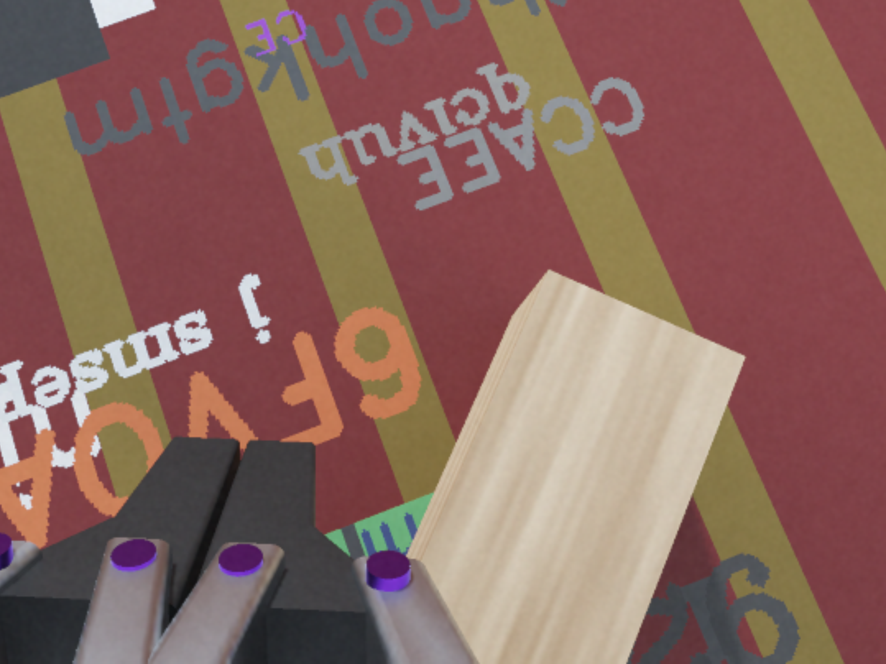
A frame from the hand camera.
Work out how much the end effector should move sideways and vertically to point at the block at pixel (572, 477). I need it in inches. Return JSON. Positive means right and up.
Answer:
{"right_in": 1.7, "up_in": 0.2}
How much reach is still needed along the approach axis to get level with the spot at pixel (569, 189) (inches)? Return JSON.
Answer:
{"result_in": 2.2}
In the robot's wrist image, does the tool tip move up or down to aim at the spot at pixel (569, 189)? Return JSON.
Answer:
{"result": "up"}
Let me know the depth of the block at pixel (572, 477). I need it in inches. Return JSON.
Answer:
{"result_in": 4.3}
Is the spot at pixel (569, 189) leftward or rightward of the gripper? Return JSON.
Answer:
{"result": "right"}
